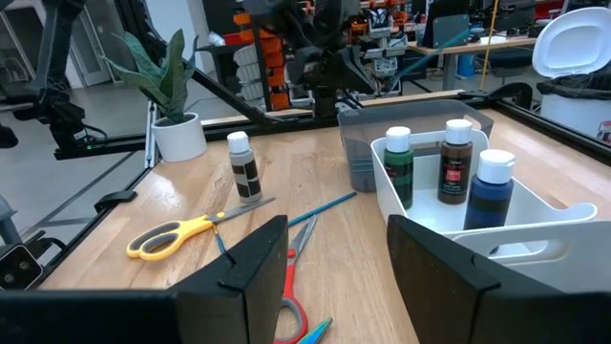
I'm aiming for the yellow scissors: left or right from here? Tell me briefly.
From what I can see, left.
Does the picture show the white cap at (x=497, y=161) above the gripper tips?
Yes.
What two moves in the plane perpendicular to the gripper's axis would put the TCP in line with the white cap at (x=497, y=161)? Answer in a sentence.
It's 16 cm to the right and 3 cm down in the gripper's frame.
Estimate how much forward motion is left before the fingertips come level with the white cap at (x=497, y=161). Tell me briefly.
Approx. 16 cm.
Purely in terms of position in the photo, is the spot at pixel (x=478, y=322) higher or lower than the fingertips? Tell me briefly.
In the photo, the spot at pixel (x=478, y=322) appears lower than the fingertips.
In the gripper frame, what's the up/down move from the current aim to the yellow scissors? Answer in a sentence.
That's 16 cm down, gripper frame.
